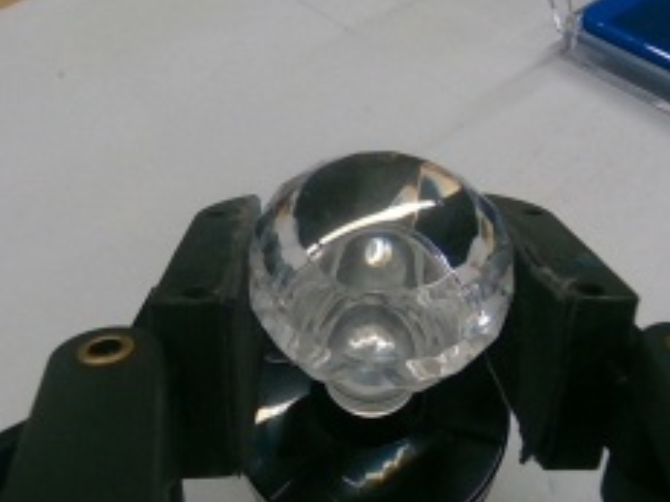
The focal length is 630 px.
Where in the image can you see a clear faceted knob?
(381, 251)

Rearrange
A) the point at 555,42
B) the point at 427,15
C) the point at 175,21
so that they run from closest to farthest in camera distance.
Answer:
the point at 555,42 < the point at 427,15 < the point at 175,21

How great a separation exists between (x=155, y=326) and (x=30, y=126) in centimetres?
21.9

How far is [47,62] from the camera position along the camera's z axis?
0.29 meters

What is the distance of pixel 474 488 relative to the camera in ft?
0.34

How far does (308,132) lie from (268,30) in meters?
0.08

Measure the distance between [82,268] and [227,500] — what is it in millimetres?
97

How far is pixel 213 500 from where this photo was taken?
0.15 m

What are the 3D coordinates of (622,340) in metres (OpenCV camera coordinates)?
(0.036, 0.011, 0.079)

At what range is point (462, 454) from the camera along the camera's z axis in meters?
0.10

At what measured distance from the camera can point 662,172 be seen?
20.5 centimetres

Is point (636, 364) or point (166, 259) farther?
point (166, 259)

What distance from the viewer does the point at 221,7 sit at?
1.007 feet

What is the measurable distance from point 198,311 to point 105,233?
15.3cm

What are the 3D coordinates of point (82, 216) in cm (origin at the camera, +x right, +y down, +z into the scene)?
(-8.9, -1.2, 22.4)

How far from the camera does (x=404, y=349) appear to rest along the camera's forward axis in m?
0.08

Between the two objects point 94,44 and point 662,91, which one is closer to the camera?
point 662,91

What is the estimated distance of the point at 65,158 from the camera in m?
0.25
